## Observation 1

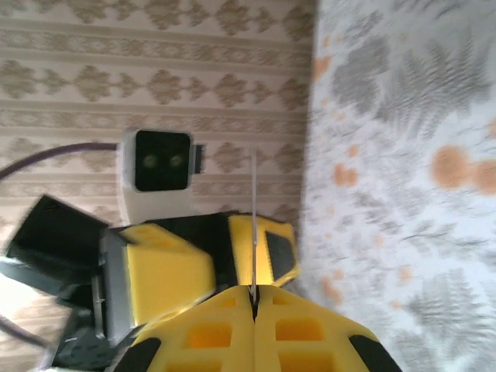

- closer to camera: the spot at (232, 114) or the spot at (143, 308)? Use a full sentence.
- Out of the spot at (232, 114) and the spot at (143, 308), closest to the camera is the spot at (143, 308).
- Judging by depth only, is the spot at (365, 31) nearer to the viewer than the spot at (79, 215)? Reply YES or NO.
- NO
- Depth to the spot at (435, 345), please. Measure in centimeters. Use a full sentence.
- The spot at (435, 345) has a depth from the camera of 29.4 centimeters.
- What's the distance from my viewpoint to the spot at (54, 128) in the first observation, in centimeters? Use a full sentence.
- In camera coordinates, the spot at (54, 128) in the first observation has a depth of 58.9 centimeters.
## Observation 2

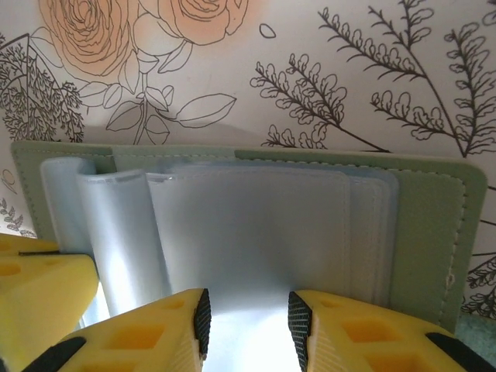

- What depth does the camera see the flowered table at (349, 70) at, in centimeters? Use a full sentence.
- In this image, the depth of the flowered table at (349, 70) is roughly 6.9 centimeters.
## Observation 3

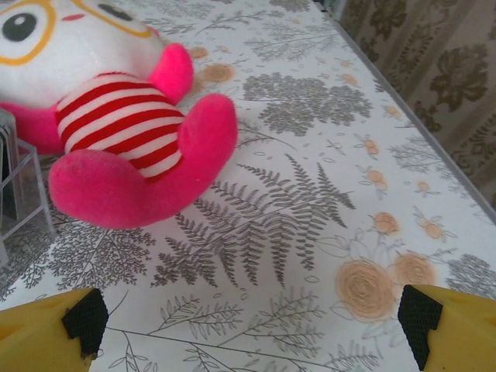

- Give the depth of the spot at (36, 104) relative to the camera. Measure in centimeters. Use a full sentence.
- The spot at (36, 104) is at a depth of 18.3 centimeters.
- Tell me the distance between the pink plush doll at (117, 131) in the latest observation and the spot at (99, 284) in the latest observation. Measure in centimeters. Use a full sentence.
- The pink plush doll at (117, 131) in the latest observation and the spot at (99, 284) in the latest observation sit about 9.3 centimeters from each other.
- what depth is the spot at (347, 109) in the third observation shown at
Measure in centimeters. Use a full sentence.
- From where the picture was taken, the spot at (347, 109) in the third observation shown is about 30.1 centimeters away.
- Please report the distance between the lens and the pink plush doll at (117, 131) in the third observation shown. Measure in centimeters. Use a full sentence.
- The photo places the pink plush doll at (117, 131) in the third observation shown at a depth of 17.1 centimeters.
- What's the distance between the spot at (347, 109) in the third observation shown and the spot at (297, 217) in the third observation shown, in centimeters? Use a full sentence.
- The 3D distance between the spot at (347, 109) in the third observation shown and the spot at (297, 217) in the third observation shown comes to 14.0 centimeters.
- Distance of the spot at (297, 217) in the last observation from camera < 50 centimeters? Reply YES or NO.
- YES
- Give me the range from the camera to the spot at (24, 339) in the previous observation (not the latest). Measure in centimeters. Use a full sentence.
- The range from the camera to the spot at (24, 339) in the previous observation (not the latest) is 8.3 centimeters.
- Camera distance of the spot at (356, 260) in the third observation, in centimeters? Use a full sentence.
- Seen from the camera, the spot at (356, 260) in the third observation lies at a depth of 21.1 centimeters.
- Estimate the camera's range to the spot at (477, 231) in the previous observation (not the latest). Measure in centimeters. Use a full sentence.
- The spot at (477, 231) in the previous observation (not the latest) has a depth from the camera of 6.7 centimeters.
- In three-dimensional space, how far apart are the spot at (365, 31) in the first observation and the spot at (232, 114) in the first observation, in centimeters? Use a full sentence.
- Between the spot at (365, 31) in the first observation and the spot at (232, 114) in the first observation, the distance is 31.2 centimeters.
